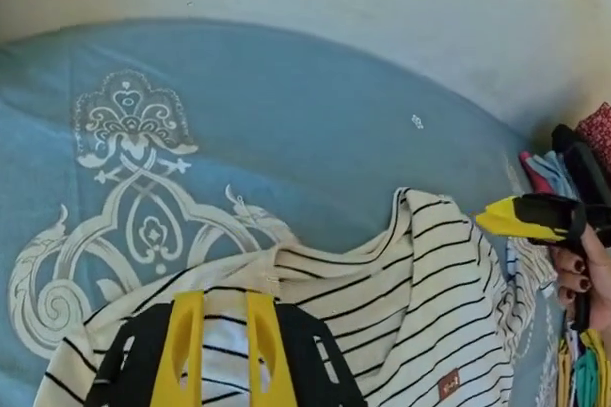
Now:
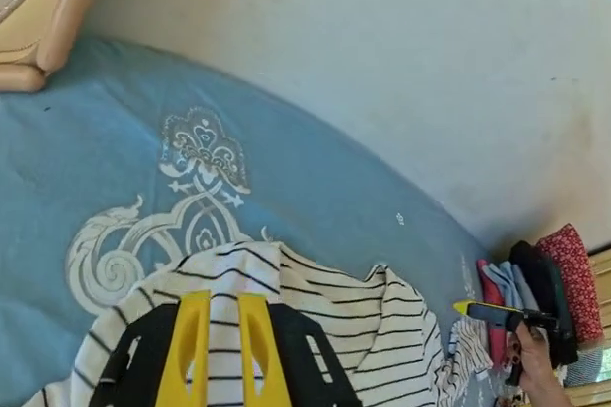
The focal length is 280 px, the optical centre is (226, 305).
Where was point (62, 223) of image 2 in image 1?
out of view
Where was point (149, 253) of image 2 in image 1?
[87, 272]
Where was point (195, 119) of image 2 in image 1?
[113, 86]
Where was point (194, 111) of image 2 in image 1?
[110, 78]
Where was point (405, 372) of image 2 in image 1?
[458, 319]
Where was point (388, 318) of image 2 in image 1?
[424, 257]
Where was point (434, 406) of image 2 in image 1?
[500, 350]
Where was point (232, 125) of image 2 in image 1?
[161, 74]
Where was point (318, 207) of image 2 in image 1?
[300, 135]
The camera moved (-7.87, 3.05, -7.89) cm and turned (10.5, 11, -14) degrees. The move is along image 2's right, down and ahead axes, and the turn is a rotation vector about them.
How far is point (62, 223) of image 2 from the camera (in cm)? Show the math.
In image 1: out of view, so can't triangulate
Estimated depth: about 25.3 cm
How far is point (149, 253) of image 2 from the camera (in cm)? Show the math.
In image 1: (87, 272)
Lens distortion: too large to triangulate
Estimated depth: about 28.8 cm
